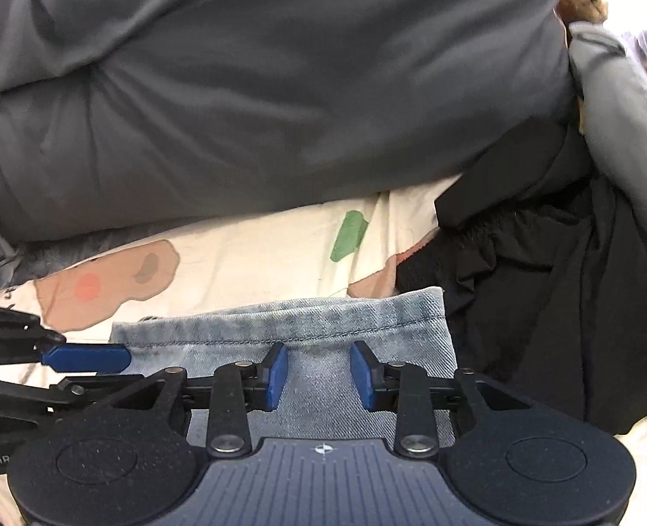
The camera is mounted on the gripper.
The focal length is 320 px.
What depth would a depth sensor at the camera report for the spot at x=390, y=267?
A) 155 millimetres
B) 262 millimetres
B)
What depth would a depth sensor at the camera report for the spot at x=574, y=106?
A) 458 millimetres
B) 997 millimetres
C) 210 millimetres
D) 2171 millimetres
C)
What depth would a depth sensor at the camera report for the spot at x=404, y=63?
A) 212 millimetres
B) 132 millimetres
A)
